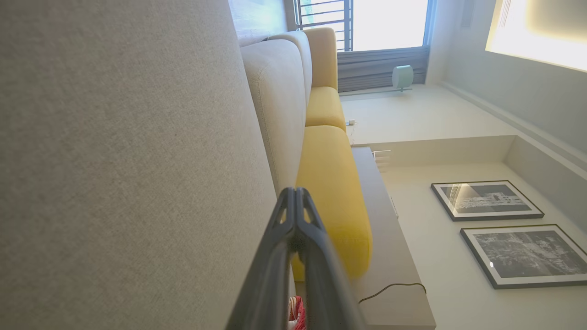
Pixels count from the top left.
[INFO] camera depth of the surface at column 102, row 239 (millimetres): 128
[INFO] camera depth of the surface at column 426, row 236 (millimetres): 1470
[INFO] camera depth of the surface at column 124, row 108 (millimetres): 143
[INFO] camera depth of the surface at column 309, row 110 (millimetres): 2050
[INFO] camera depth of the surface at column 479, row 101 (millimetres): 2547
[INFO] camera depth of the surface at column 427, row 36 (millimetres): 3332
